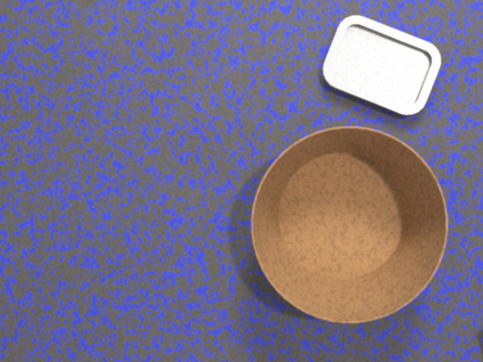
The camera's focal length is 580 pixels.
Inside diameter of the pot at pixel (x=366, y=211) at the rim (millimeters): 140 millimeters
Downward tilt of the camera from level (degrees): 84°
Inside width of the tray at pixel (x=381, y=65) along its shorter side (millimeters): 51 millimeters
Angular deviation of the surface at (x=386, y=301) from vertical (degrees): 11°
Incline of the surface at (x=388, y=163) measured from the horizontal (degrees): 75°
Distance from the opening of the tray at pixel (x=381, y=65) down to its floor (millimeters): 8 millimeters
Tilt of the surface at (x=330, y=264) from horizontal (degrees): 0°
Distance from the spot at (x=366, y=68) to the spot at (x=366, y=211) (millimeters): 122 millimeters
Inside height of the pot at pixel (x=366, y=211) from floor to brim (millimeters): 74 millimeters
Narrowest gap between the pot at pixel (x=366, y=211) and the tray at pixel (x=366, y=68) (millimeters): 40 millimeters
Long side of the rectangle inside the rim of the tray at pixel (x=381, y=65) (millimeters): 78 millimeters
